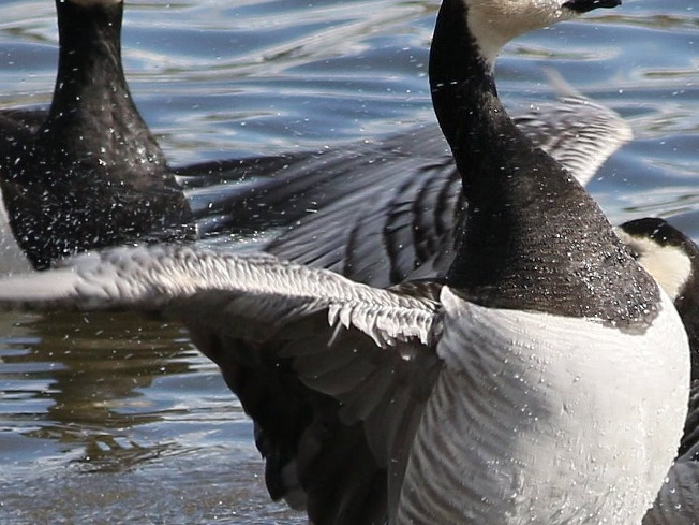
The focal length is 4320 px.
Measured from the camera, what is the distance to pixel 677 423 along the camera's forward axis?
1134cm

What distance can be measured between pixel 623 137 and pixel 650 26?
11.6m

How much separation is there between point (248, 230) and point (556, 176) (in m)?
5.05

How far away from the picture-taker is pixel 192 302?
32.1 ft

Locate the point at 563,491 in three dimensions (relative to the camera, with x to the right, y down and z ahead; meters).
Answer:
(0.55, 0.58, 11.00)

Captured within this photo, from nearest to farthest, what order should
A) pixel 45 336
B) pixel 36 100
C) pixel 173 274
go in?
pixel 173 274, pixel 45 336, pixel 36 100

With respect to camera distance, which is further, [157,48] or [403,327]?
[157,48]

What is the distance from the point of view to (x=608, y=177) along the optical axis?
22.5m

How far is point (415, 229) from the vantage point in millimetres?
15188

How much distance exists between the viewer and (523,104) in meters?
17.5

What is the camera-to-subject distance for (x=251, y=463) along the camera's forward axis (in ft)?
49.9

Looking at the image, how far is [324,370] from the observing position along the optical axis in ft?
35.8

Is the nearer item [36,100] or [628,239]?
[628,239]

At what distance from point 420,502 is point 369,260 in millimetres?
3902

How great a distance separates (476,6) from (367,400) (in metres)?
1.21

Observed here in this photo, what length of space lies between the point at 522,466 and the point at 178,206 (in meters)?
8.47

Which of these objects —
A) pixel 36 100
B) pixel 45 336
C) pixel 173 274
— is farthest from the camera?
pixel 36 100

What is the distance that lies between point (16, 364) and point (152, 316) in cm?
801

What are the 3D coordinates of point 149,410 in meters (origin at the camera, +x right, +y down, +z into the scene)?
(-0.77, 0.57, 16.70)

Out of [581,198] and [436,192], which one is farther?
[436,192]

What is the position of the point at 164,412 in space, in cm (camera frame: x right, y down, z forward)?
(-71, 58, 1662)

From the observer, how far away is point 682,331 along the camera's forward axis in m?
11.3

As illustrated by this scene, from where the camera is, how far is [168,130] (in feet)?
78.8
